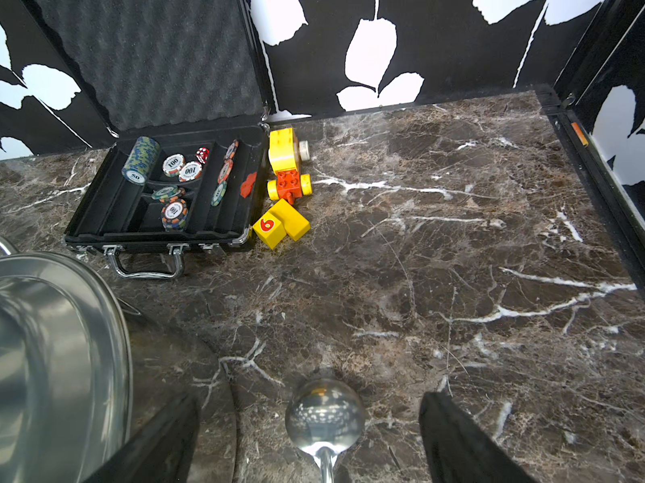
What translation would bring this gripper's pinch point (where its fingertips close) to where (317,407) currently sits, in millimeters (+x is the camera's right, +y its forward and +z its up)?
(0, 153, -90)

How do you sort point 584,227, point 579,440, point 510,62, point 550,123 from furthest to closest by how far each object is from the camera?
point 510,62, point 550,123, point 584,227, point 579,440

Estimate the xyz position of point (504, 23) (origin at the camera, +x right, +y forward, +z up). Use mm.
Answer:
(248, 396, 279)

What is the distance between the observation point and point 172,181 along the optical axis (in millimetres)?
431

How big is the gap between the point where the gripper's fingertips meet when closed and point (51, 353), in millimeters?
154

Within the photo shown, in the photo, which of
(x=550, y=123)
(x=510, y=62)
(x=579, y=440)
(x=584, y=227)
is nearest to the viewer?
(x=579, y=440)

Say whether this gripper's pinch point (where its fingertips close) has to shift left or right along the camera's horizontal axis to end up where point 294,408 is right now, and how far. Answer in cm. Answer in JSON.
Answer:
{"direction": "left", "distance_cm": 2.2}

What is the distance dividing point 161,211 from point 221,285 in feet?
0.524

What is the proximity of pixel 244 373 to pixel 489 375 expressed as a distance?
245mm

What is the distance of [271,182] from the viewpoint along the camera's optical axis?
1.235 ft

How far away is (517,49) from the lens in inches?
16.66

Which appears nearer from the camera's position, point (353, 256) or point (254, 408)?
point (254, 408)

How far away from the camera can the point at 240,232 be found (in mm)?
340

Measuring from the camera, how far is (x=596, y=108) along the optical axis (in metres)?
0.434

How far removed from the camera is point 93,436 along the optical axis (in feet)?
0.402

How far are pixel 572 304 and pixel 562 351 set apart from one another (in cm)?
4.8

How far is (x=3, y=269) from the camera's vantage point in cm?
18.2

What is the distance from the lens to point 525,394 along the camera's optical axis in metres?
0.254

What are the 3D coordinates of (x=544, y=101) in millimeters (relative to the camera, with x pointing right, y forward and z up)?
(329, 432, 195)

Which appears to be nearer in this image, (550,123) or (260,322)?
(260,322)

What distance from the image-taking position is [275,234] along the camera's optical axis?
0.343 metres

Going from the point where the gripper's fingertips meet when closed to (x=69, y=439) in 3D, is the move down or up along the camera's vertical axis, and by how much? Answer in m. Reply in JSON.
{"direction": "down", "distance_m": 0.039}

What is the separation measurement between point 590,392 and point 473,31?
428 millimetres

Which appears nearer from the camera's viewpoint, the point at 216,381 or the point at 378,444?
the point at 378,444

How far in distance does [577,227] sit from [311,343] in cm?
32.1

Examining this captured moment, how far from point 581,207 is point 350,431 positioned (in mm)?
349

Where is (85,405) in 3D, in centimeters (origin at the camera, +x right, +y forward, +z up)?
(-12.2, 13.0, -7.9)
